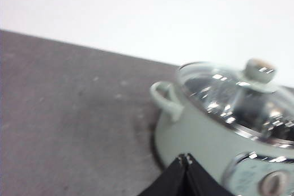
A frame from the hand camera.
whats the distance gripper tips -> the pot @ column 240, row 135
In cm, please. Reply in plain English. -> About 18.9 cm straight-line.
